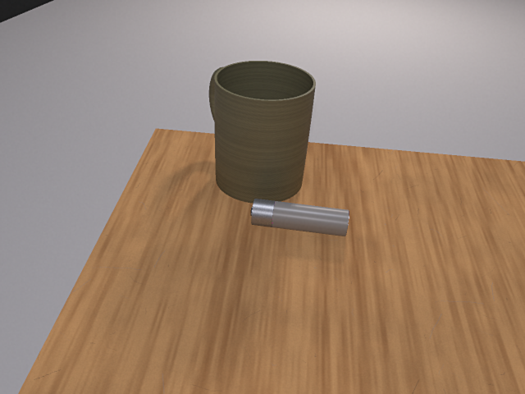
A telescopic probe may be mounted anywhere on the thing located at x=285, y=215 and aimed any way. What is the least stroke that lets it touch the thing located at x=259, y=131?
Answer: Approximately 0.014m.
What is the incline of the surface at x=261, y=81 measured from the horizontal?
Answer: Approximately 89°.
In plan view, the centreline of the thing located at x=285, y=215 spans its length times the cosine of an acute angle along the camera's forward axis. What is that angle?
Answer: Approximately 84°.
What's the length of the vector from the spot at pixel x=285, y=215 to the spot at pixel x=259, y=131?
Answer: Approximately 0.059m.
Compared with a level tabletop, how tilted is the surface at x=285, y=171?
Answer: Approximately 88°.
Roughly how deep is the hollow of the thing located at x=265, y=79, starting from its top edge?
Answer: Approximately 0.080m.
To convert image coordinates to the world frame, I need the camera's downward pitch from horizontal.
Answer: Approximately 34°.
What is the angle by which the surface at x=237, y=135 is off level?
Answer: Approximately 89°.
